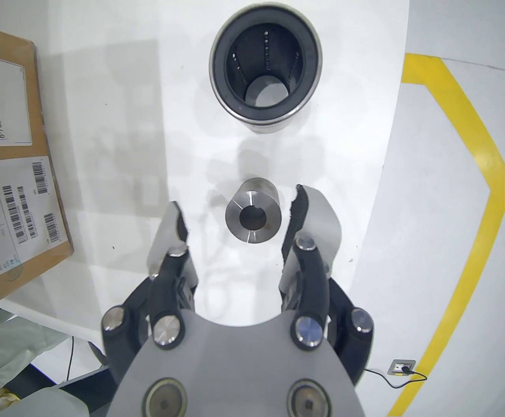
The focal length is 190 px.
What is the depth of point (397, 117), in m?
0.62
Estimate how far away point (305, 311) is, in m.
0.06
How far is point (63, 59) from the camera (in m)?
0.16
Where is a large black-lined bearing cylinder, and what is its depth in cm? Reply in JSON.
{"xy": [266, 75], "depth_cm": 14.1}
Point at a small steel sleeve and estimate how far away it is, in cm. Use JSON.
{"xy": [253, 215], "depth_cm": 12.6}
